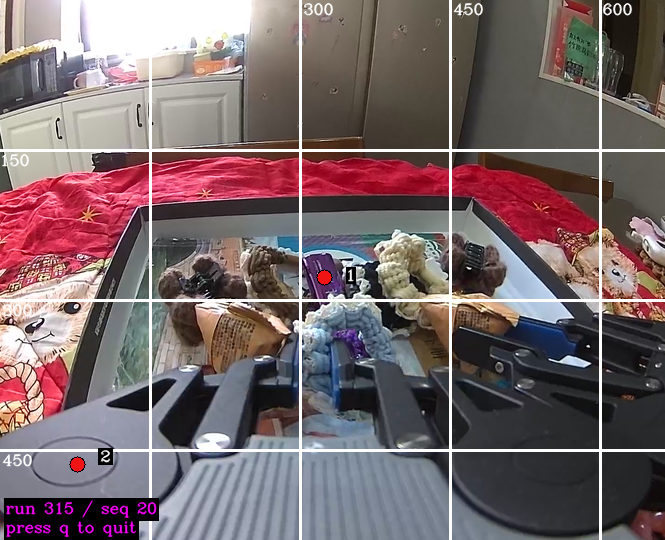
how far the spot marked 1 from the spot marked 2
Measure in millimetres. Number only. 180
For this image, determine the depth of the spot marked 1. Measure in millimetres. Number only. 215
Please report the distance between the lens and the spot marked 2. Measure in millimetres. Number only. 43
